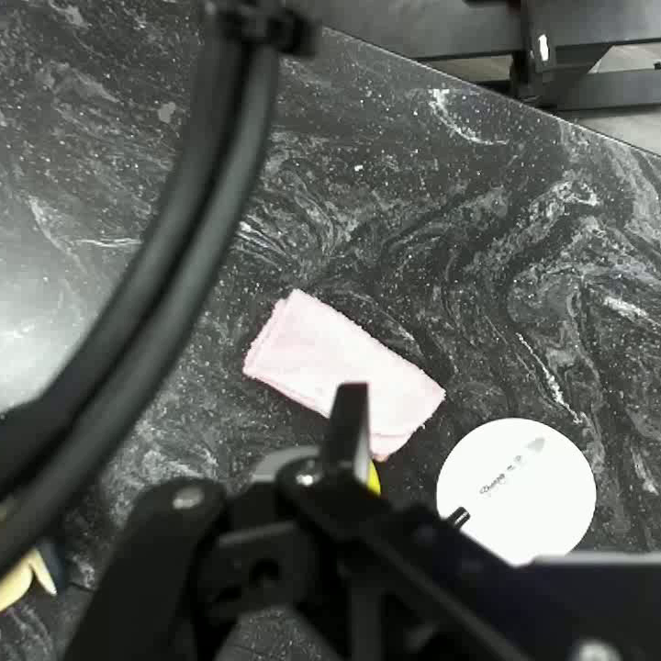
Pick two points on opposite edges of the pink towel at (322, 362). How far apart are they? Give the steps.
Actual span: about 14.2 cm
Edges: (265, 326), (420, 425)
Span in the image = sqrt((420 - 265)^2 + (425 - 326)^2) = 184 px
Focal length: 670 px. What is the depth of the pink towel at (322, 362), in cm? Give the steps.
Distance = focal length * actual span / span in the image = 670 * 14.2 / 184 = 51.7 cm
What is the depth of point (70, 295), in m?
0.541
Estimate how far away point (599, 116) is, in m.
1.405
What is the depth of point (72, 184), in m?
0.526
